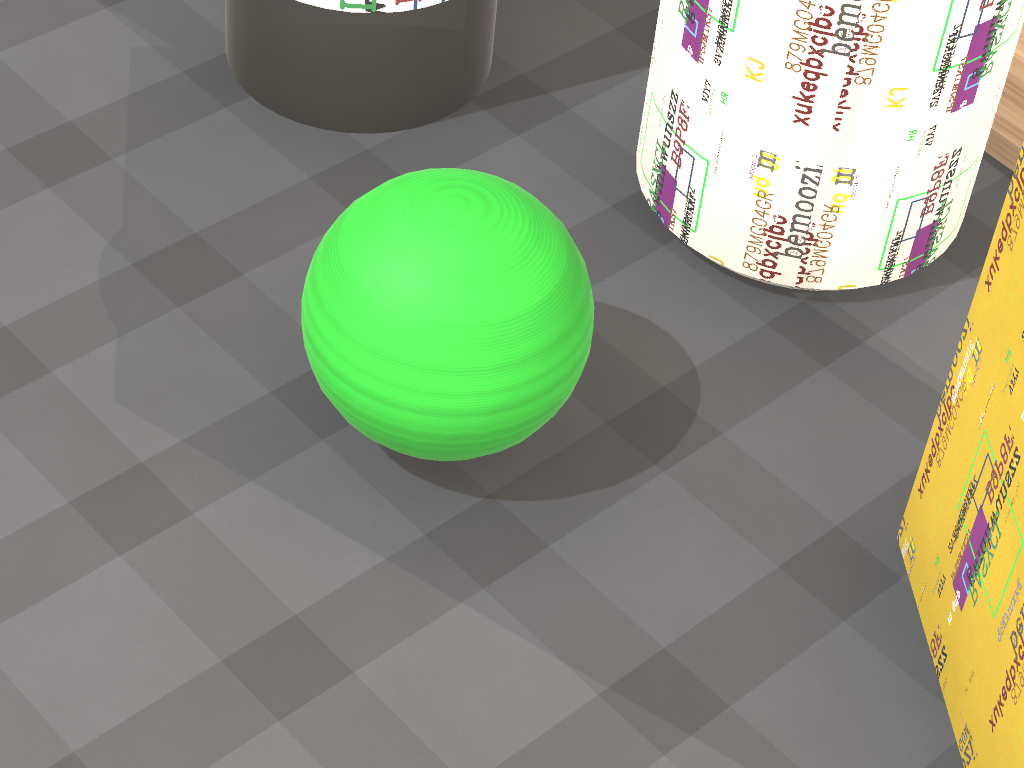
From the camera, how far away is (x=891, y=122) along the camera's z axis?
19.91 inches

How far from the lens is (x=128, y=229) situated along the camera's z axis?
1.793 ft

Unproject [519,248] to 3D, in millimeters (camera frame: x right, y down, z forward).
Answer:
(2, -29, 459)

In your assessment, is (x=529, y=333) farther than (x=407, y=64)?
No

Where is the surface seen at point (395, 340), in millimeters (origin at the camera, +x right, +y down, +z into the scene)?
(-25, -9, 454)

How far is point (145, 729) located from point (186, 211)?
163 millimetres

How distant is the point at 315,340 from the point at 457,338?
0.036 metres

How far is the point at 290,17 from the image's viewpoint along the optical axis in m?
0.560

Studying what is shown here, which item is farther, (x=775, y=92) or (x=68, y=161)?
(x=68, y=161)

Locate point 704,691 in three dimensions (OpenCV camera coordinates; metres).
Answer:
(0.041, 0.066, 0.457)

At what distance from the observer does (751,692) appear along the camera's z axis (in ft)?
1.503

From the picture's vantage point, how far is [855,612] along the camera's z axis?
1.563 feet

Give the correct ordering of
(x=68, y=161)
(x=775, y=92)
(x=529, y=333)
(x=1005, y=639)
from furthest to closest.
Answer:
(x=68, y=161)
(x=775, y=92)
(x=529, y=333)
(x=1005, y=639)

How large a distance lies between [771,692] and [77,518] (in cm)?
15.9

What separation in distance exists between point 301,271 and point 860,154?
0.469 feet

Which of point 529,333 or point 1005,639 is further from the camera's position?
point 529,333

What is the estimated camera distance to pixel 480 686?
0.453 m

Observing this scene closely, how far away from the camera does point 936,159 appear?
521 millimetres

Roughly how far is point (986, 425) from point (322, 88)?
0.222 metres

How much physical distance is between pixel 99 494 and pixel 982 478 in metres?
0.196

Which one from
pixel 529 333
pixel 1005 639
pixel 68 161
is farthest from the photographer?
pixel 68 161

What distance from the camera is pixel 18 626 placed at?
45.5cm

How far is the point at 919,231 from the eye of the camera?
0.538m
